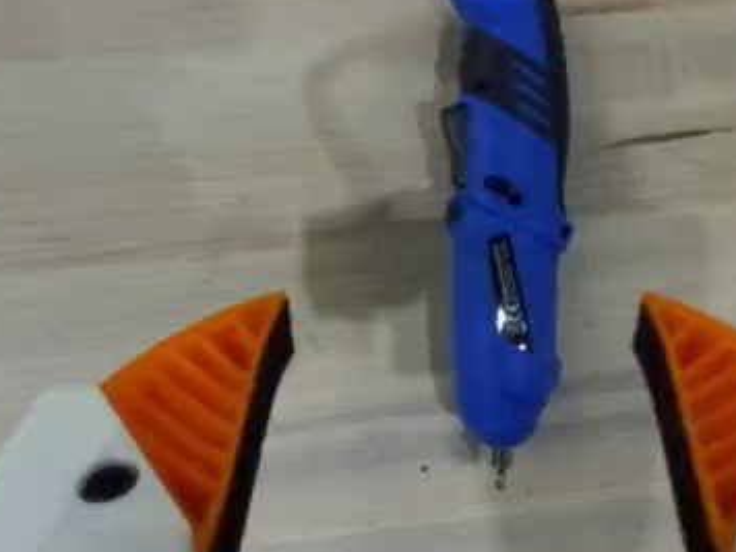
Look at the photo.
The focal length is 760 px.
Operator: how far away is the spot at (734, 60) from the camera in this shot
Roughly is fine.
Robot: Around 0.34 m.
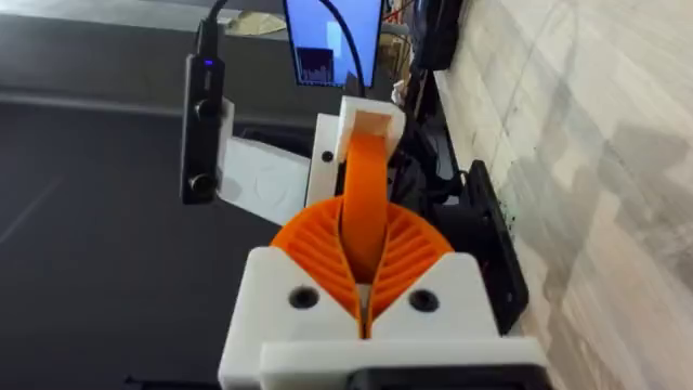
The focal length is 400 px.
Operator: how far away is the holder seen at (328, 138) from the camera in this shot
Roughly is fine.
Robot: Around 0.26 m.
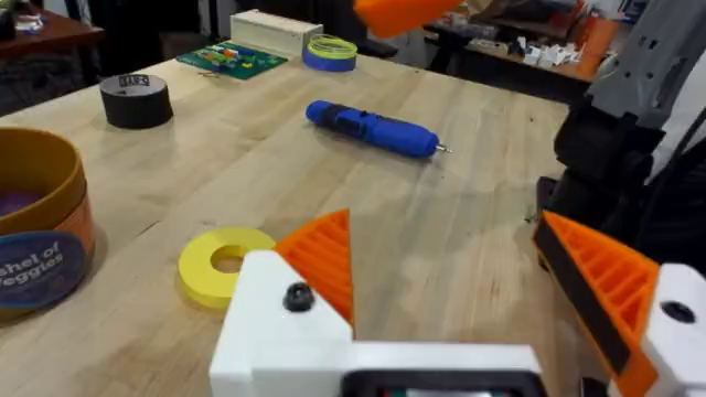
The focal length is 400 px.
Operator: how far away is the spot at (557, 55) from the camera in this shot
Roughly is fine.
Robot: Around 1.73 m.
